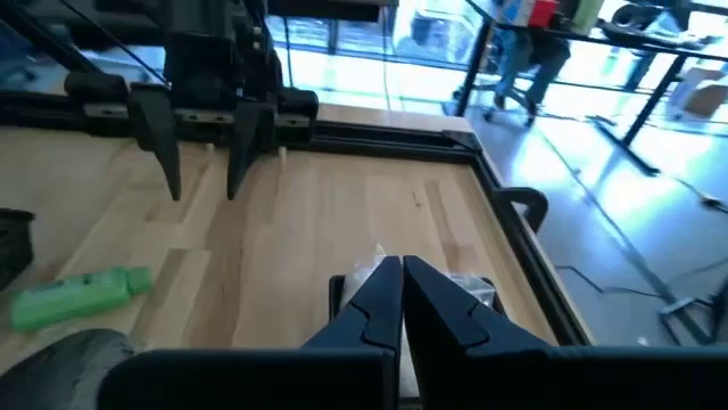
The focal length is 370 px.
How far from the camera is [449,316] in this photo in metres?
0.068

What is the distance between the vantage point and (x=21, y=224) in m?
0.330

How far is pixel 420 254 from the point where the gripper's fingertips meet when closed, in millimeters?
341

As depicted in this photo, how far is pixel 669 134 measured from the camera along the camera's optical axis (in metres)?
3.137

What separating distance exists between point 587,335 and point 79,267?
509mm

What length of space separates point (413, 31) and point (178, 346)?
3.396m

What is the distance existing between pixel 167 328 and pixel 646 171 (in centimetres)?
310.3

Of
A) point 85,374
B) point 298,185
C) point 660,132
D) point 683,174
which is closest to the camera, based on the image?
point 85,374

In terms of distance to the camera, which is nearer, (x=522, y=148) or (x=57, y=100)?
(x=57, y=100)

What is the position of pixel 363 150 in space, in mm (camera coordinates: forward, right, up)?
(597, -13, 87)

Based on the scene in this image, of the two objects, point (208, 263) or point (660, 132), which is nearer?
point (208, 263)

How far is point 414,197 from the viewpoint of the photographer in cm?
53.1

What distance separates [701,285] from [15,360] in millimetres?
2340

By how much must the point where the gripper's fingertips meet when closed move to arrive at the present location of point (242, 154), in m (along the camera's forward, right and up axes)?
(0.176, -0.110, 0.058)

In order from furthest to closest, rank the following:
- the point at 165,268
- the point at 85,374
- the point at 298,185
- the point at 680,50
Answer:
the point at 680,50, the point at 298,185, the point at 165,268, the point at 85,374

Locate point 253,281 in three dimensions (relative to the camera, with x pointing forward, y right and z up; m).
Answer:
(0.378, -0.121, -0.079)

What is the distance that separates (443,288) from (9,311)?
0.410 m

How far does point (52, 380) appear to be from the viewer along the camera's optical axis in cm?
27.3

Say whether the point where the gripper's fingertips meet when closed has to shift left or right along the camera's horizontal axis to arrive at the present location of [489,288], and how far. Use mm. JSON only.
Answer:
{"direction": "right", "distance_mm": 92}

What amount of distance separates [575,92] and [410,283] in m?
4.165

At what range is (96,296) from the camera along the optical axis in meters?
0.318

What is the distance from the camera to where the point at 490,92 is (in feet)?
10.016

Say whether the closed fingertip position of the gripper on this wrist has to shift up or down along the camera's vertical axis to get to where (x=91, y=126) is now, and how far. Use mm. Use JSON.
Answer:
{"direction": "up", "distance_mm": 80}

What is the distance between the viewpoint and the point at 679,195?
2.371m

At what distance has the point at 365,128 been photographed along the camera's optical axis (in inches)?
25.15

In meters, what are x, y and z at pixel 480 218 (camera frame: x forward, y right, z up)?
(0.517, 0.153, -0.018)

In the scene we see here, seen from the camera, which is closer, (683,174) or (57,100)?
(57,100)
